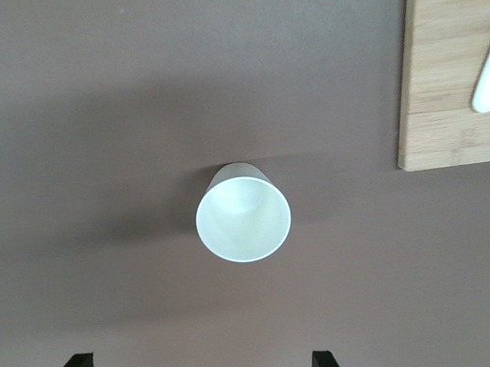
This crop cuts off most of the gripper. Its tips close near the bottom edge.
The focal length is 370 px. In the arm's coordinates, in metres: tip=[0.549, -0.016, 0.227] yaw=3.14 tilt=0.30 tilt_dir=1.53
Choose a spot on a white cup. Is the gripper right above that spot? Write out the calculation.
White cup: pixel (243, 216)
Where the gripper would land: (216, 192)
Gap right in the image ≈ 0.027 m
Gap up in the image ≈ -0.024 m
Image right, in the arm's axes = (cos(yaw), sin(yaw)) = (cos(3.14), sin(3.14)) = (-1.000, 0.002)
Image up, in the arm's axes = (-sin(yaw), cos(yaw)) = (-0.002, -1.000)
Move = gap right · image right + gap up · image up = 0.027 · (-1.000, 0.002) + (-0.024) · (-0.002, -1.000) = (-0.027, 0.024) m
Target = tip + move = (0.549, -0.016) + (-0.027, 0.024) = (0.522, 0.008) m
Length of the move = √((-0.027)² + 0.024²) = 0.036 m
Lined up (within 0.02 m)? 0.036 ≥ 0.02, so no
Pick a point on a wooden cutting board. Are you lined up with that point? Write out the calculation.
Wooden cutting board: pixel (451, 27)
Where the gripper would land: (216, 192)
Gap right in the image ≈ 0.200 m
Gap up in the image ≈ 0.146 m
Image right, in the arm's axes = (cos(yaw), sin(yaw)) = (cos(3.14), sin(3.14)) = (-1.000, 0.002)
Image up, in the arm's axes = (-sin(yaw), cos(yaw)) = (-0.002, -1.000)
Move = gap right · image right + gap up · image up = 0.200 · (-1.000, 0.002) + 0.146 · (-0.002, -1.000) = (-0.200, -0.146) m
Target = tip + move = (0.549, -0.016) + (-0.200, -0.146) = (0.349, -0.162) m
Length of the move = √((-0.200)² + (-0.146)²) = 0.248 m
Lined up (within 0.02 m)? 0.248 ≥ 0.02, so no
